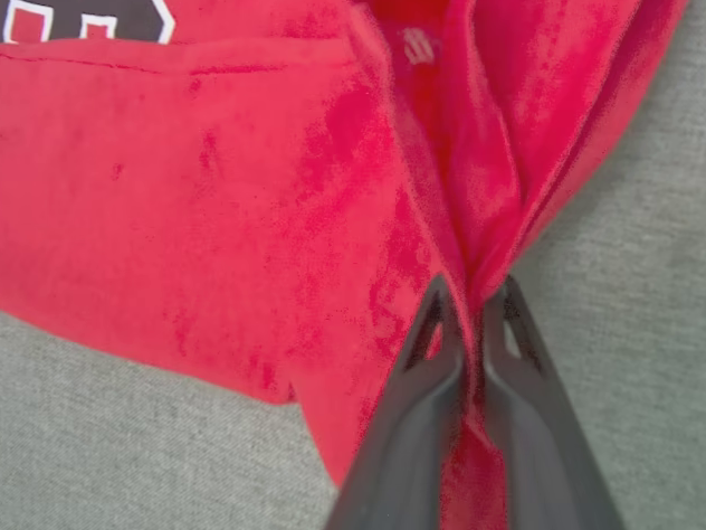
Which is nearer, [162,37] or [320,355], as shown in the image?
[320,355]

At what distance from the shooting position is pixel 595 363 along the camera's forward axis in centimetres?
11.5

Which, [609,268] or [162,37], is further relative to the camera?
[162,37]

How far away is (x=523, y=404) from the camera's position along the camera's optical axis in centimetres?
7.1

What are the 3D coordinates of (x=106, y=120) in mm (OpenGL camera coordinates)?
(-69, 41, -172)

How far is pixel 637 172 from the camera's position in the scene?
0.365ft

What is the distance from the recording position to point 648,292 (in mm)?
110

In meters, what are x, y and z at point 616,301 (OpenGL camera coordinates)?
(0.058, -0.008, -0.113)

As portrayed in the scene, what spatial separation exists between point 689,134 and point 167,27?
14.4cm

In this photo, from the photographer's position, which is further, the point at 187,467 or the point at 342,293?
the point at 187,467

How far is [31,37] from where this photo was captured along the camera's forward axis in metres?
0.19

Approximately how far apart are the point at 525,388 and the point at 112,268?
133 mm

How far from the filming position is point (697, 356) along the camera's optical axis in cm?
10.6

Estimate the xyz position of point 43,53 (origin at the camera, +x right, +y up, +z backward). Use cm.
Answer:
(-9.4, 6.5, -18.7)

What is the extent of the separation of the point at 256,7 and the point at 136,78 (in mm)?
41

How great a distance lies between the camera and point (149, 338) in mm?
168

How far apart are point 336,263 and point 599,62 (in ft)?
0.25

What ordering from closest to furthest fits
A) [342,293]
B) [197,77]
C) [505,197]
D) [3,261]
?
[505,197] < [342,293] < [197,77] < [3,261]

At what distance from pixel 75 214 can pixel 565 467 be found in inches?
6.24

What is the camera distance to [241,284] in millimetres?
153

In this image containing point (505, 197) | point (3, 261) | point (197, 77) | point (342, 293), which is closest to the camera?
point (505, 197)

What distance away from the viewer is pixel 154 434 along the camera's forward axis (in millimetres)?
171

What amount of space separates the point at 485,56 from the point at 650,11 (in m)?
0.04
